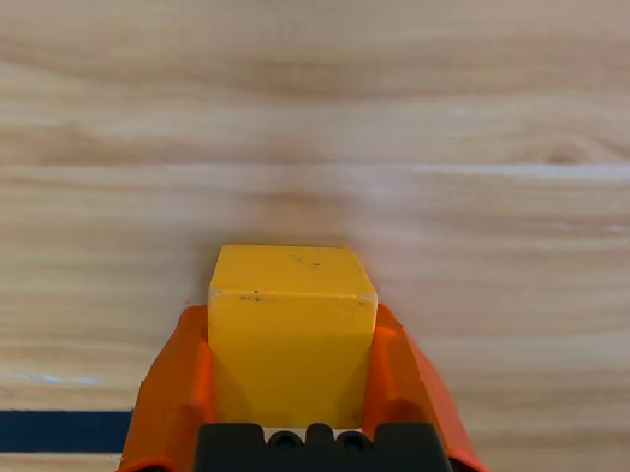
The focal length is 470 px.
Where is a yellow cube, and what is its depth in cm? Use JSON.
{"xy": [291, 309], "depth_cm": 11.3}
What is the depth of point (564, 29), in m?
0.122
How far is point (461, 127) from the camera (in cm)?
13.2
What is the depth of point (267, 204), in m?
0.142
